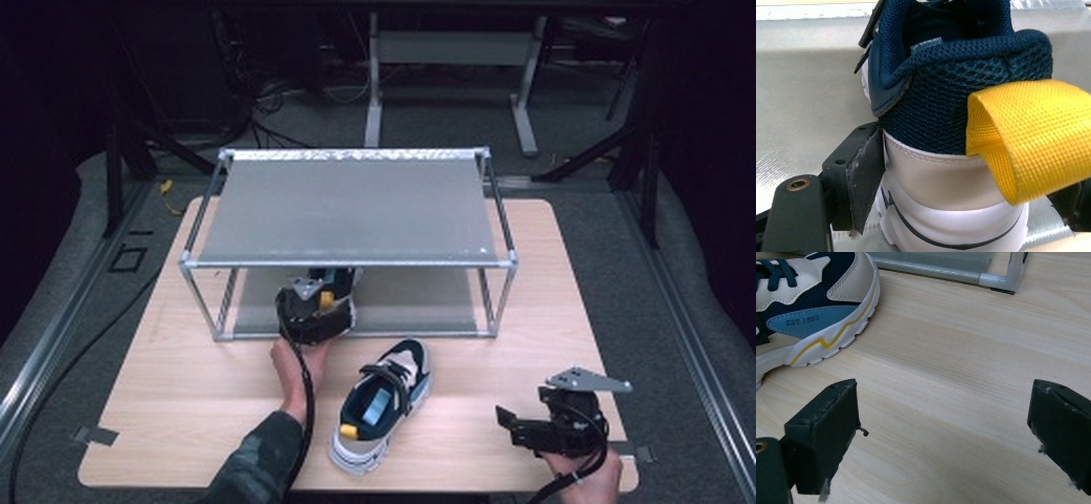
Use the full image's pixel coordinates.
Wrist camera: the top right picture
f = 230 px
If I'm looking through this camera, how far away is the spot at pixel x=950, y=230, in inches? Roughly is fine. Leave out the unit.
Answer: 3
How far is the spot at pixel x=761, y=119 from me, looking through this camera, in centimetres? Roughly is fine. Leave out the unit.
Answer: 17
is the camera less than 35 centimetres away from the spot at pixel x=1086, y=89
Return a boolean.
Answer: True
